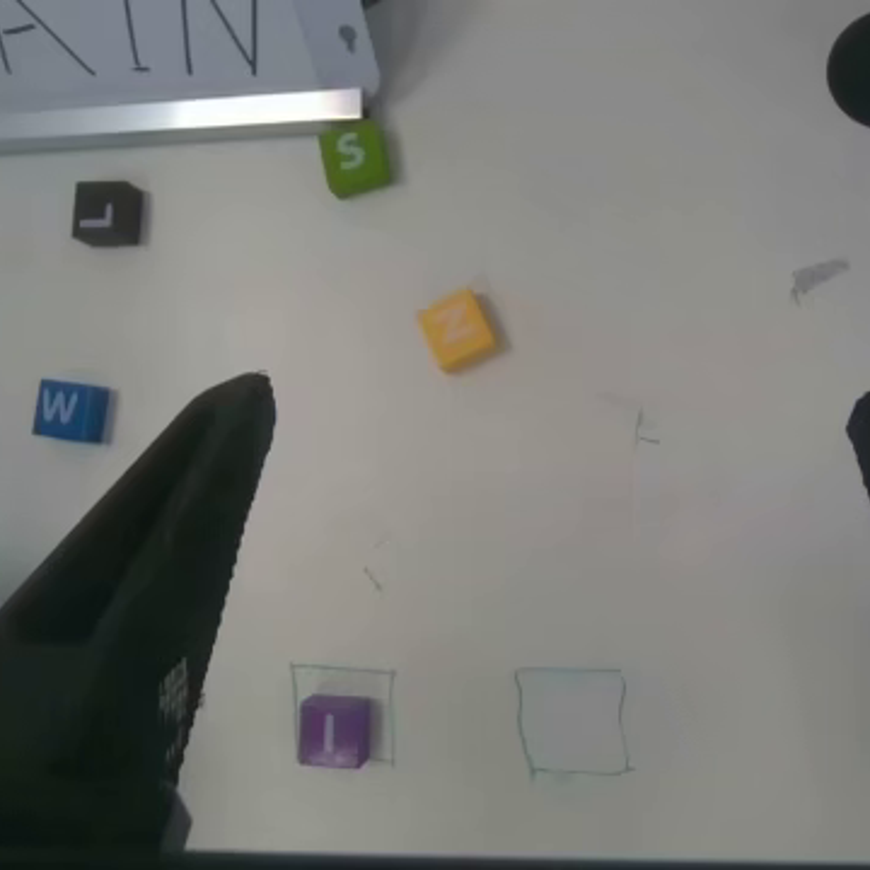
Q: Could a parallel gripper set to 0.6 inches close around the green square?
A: no
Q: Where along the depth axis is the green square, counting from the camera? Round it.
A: approx. 15 inches
